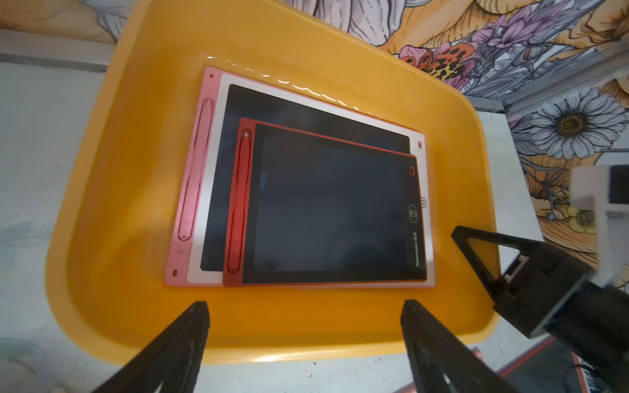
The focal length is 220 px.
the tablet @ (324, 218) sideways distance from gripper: right 1.7 cm
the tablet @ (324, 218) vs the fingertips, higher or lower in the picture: higher
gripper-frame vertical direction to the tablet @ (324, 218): down
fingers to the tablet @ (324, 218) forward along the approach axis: 12.7 cm
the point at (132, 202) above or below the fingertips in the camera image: above
